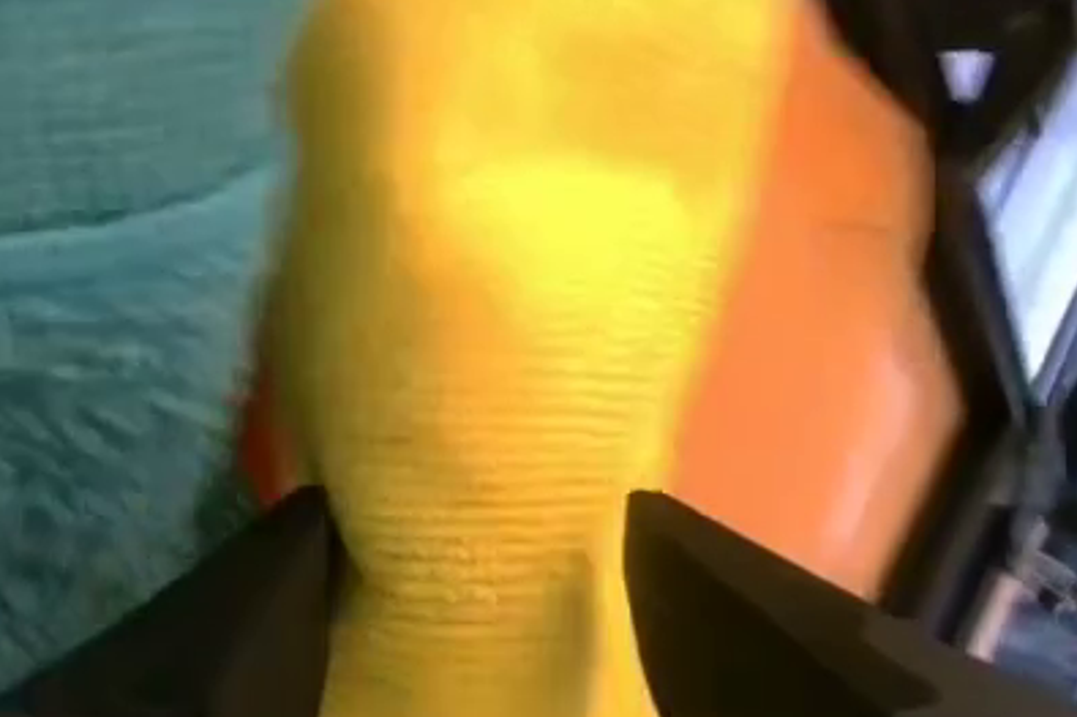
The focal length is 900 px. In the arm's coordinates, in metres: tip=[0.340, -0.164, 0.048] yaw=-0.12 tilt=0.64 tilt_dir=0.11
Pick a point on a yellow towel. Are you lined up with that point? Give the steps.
Yellow towel: pixel (456, 347)
Going straight down, the gripper lands at: (502, 524)
Error right in the image ≈ -0.007 m
Error up in the image ≈ 0.022 m
Image right, in the arm's axes = (cos(yaw), sin(yaw)) = (cos(-0.12), sin(-0.12)) = (0.993, -0.120)
Image up, in the arm's axes = (-sin(yaw), cos(yaw)) = (0.120, 0.993)
Move = error right × image right + error up × image up = -0.007 × (0.993, -0.120) + 0.022 × (0.120, 0.993) = (-0.004, 0.023) m
New position = tip + move = (0.340, -0.164) + (-0.004, 0.023) = (0.336, -0.141) m
Distance to move = √((-0.004)² + 0.023²) = 0.023 m
Lined up (within 0.02 m)? 0.023 ≥ 0.02, so no
